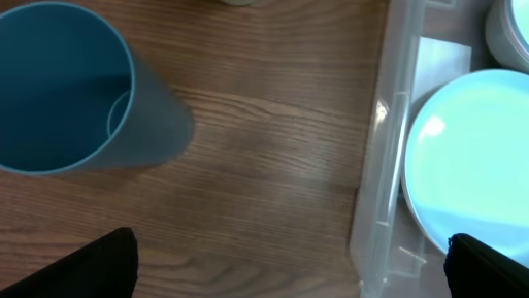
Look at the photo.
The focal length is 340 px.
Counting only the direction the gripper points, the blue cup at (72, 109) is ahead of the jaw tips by 163 mm.
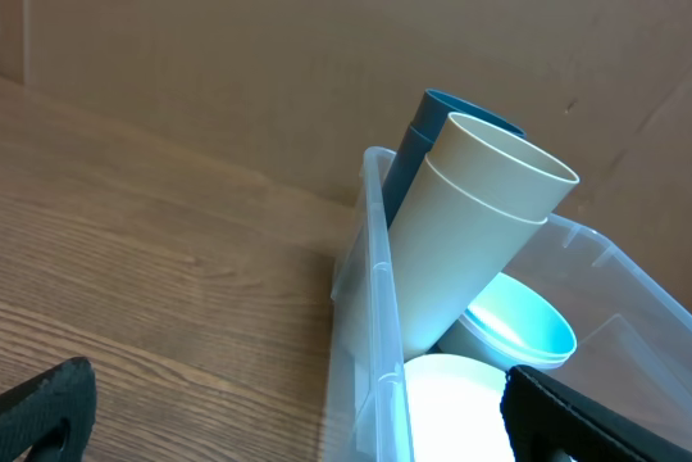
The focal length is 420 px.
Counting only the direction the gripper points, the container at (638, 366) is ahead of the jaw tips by 194 mm.
